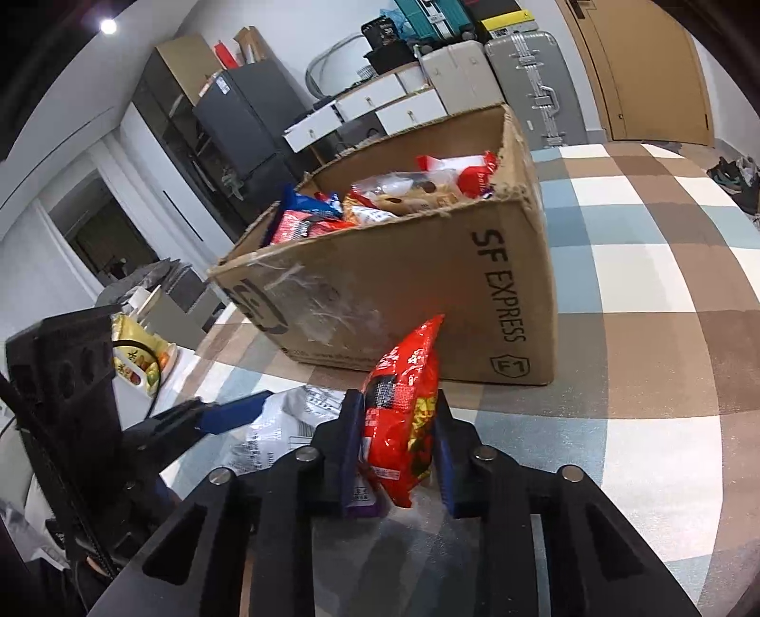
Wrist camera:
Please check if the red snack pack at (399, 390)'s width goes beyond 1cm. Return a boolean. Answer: true
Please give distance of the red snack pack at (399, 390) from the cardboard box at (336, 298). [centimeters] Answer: about 5.1cm
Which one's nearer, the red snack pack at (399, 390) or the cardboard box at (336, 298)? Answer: the red snack pack
